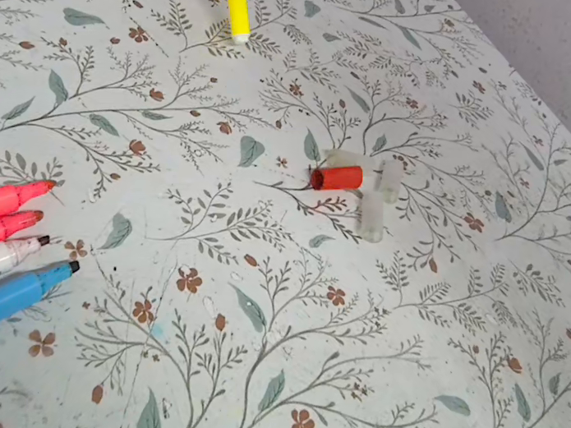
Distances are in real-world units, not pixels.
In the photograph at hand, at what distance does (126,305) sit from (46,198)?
0.076 meters

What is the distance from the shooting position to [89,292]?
28.8 cm

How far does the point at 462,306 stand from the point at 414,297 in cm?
4.4

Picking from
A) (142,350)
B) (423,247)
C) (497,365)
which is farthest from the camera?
(423,247)

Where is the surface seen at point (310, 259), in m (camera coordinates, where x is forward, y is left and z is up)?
(0.385, -0.012, -0.028)

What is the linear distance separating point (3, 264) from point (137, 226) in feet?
0.280

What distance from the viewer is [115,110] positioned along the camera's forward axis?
14.32 inches

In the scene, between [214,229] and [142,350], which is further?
[214,229]

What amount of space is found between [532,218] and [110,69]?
1.314 ft

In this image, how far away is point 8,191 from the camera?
10.90 inches

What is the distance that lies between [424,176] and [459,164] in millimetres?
57

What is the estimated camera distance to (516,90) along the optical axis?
693 mm

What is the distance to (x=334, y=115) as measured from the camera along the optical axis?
49.0cm

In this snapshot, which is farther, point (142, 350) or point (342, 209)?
point (342, 209)

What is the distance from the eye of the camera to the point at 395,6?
0.669 meters

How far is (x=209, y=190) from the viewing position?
0.369 meters

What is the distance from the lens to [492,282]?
47.2cm

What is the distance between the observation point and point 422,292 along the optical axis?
425 mm

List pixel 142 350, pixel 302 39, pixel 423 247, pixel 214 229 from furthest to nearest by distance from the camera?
pixel 302 39, pixel 423 247, pixel 214 229, pixel 142 350

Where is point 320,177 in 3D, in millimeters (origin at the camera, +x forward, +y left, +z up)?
(419, -21, 26)

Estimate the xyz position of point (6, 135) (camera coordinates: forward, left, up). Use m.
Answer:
(0.310, 0.170, 0.045)

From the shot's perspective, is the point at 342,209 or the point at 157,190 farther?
the point at 342,209

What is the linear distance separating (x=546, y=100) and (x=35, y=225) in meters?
0.671
